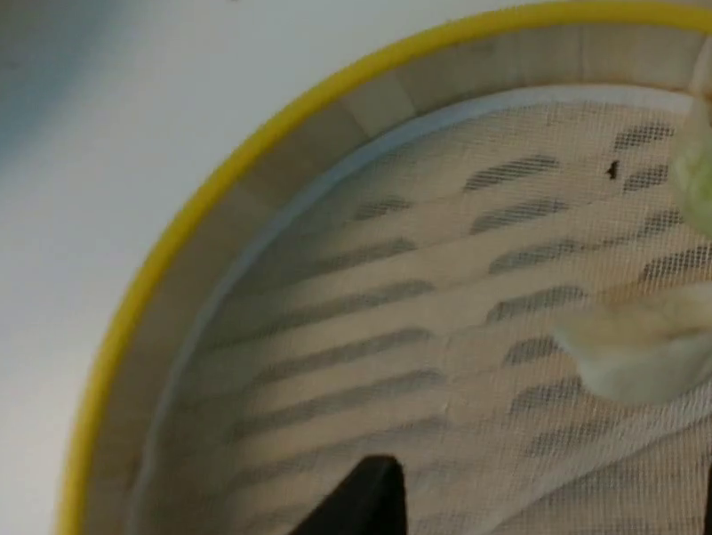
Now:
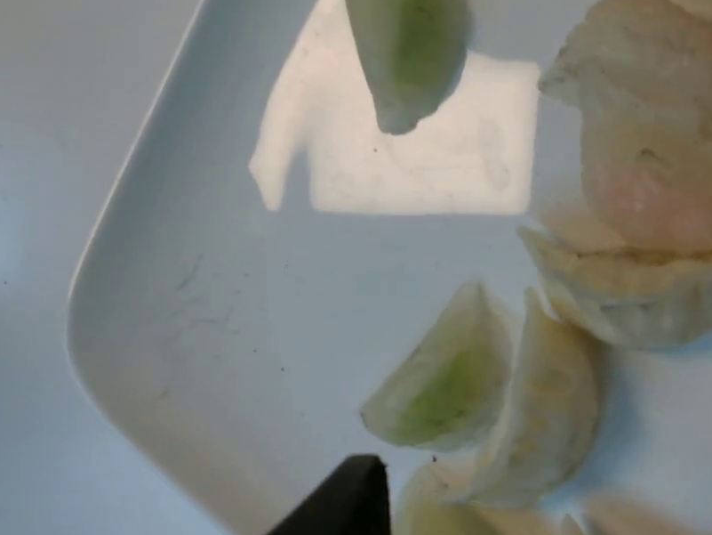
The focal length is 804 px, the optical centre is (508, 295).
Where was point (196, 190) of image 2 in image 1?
out of view
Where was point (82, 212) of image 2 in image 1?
out of view
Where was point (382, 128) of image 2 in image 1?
out of view
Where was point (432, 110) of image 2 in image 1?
out of view
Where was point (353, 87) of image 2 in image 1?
out of view
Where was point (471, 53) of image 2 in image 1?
out of view
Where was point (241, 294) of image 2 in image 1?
out of view
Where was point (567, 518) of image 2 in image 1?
out of view
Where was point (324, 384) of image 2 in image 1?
out of view
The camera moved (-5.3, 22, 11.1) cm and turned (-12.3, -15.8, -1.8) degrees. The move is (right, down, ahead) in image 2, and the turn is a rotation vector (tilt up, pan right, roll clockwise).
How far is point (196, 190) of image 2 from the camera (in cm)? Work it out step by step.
Match in image 1: out of view, so can't triangulate
Depth by eye ≈ 22.9 cm
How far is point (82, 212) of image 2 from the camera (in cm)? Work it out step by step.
Match in image 1: out of view, so can't triangulate
Depth by eye ≈ 24.3 cm
